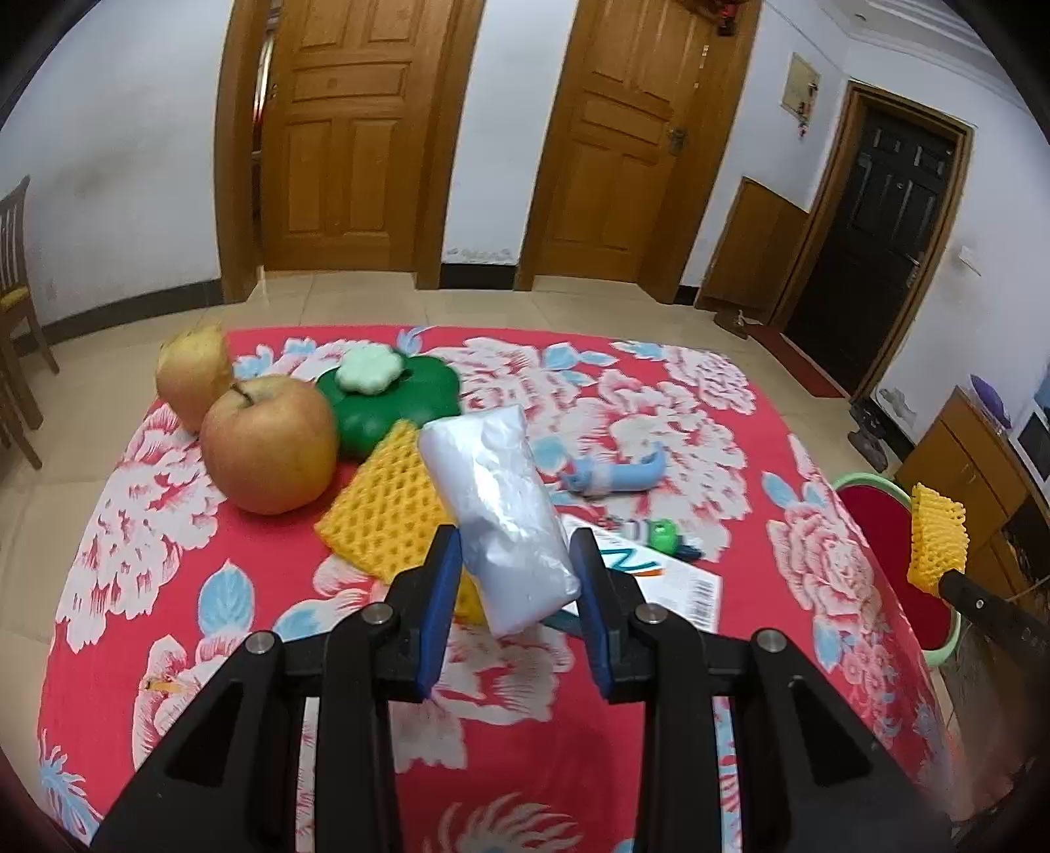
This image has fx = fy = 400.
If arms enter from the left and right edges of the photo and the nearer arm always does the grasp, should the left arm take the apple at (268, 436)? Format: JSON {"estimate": "yes"}
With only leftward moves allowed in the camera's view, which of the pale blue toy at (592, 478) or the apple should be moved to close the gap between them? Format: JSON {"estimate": "the pale blue toy"}
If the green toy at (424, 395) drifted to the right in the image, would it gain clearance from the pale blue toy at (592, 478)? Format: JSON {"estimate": "no"}
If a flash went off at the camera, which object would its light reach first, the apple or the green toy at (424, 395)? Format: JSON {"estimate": "the apple"}
